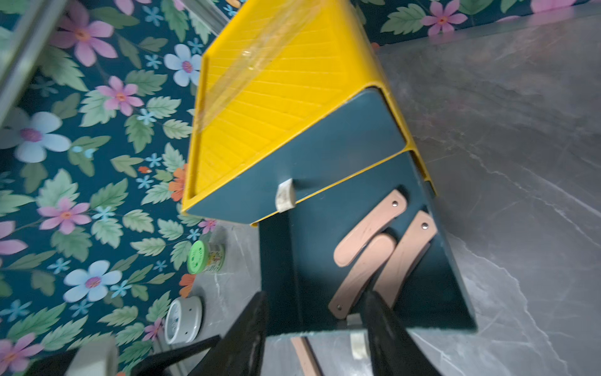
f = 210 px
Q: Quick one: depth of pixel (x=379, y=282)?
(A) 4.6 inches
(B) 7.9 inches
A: (B) 7.9 inches
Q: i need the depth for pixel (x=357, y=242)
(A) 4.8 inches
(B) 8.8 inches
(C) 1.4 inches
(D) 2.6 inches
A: (B) 8.8 inches
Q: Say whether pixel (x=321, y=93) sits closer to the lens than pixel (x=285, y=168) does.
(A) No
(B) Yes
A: (B) Yes
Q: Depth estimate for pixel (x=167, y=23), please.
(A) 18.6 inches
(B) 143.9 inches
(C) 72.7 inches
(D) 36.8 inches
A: (A) 18.6 inches
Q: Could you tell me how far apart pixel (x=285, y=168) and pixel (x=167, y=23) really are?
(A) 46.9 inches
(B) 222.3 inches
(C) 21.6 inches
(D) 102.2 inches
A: (C) 21.6 inches
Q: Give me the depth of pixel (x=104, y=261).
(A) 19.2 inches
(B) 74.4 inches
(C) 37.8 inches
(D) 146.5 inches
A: (A) 19.2 inches
